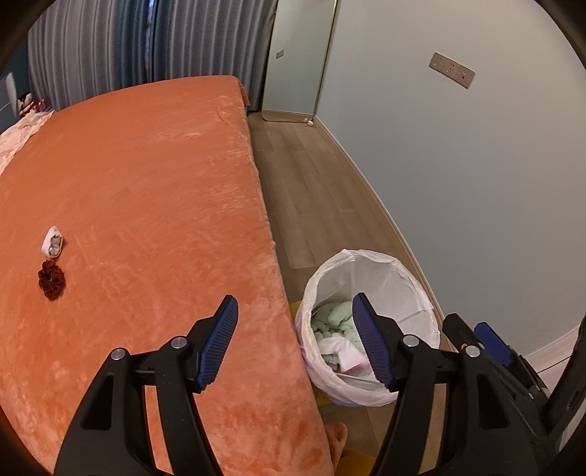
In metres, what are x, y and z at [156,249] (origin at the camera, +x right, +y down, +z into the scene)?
(-0.242, 0.020, 0.342)

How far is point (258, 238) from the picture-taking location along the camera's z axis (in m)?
0.407

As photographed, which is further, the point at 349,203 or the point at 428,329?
the point at 349,203

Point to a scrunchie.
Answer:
[51,279]

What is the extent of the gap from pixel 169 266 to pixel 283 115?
1.912 m

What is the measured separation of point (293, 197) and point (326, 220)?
0.739 ft

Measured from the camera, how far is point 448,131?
726mm

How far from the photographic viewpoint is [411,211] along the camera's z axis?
1.036 meters

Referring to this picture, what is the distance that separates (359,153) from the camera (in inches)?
54.50

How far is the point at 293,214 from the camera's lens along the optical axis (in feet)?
3.744

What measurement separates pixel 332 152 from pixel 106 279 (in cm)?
163.5

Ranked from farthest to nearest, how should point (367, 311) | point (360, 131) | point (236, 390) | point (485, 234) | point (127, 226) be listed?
point (360, 131) > point (485, 234) > point (127, 226) > point (236, 390) > point (367, 311)

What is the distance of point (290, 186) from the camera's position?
1.269m

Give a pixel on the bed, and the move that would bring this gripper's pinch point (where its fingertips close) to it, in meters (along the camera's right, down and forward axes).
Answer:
(146,176), offset (-0.355, -0.182, 0.313)

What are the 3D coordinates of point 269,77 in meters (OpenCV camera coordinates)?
(-0.207, -1.345, 1.532)

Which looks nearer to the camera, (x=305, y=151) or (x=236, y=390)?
(x=236, y=390)

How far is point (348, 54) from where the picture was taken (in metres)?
1.218

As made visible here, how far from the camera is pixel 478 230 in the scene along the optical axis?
26.65 inches

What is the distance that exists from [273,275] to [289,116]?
1896 millimetres
